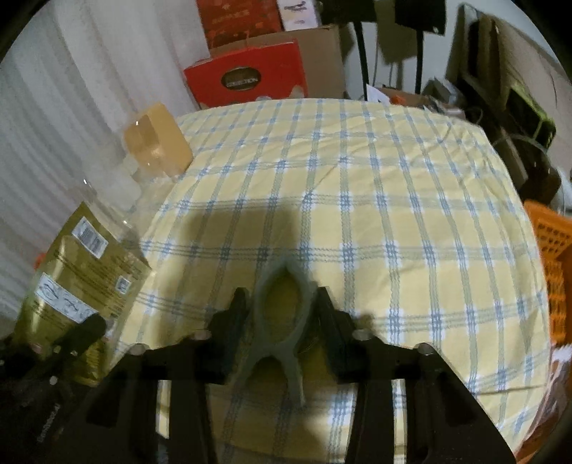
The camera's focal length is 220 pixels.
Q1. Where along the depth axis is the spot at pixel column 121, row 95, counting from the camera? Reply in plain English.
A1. The distance from the camera to the spot at pixel column 121, row 95 is 0.283 metres.

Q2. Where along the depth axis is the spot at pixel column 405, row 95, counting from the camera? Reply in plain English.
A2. The distance from the camera to the spot at pixel column 405, row 95 is 0.479 metres.

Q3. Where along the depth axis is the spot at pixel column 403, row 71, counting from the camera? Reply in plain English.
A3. The distance from the camera to the spot at pixel column 403, row 71 is 0.637 metres.

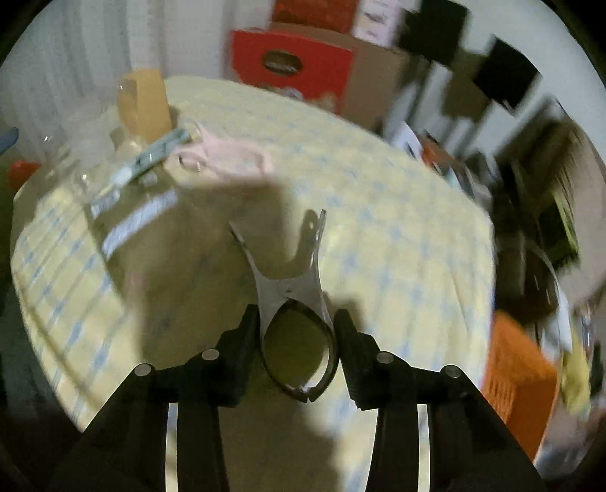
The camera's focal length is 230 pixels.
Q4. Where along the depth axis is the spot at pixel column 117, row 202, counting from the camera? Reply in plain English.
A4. The distance from the camera to the spot at pixel column 117, row 202 is 0.151 metres.

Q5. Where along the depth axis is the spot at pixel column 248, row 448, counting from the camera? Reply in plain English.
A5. The distance from the camera to the spot at pixel column 248, row 448 is 0.089 metres.

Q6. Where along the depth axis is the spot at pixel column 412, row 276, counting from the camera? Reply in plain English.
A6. The distance from the camera to the spot at pixel column 412, row 276 is 0.159 metres.

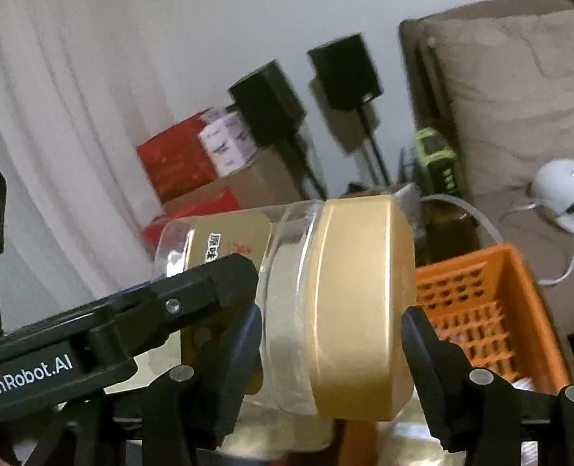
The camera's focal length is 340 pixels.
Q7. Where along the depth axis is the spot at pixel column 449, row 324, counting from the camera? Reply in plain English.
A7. The distance from the camera to the spot at pixel column 449, row 324 is 0.442 metres.

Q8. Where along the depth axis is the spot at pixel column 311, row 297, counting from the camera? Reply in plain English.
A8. The distance from the camera to the spot at pixel column 311, row 297 is 0.116 metres.

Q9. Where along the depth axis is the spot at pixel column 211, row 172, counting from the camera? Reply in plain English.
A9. The distance from the camera to the spot at pixel column 211, row 172 is 1.017 metres.

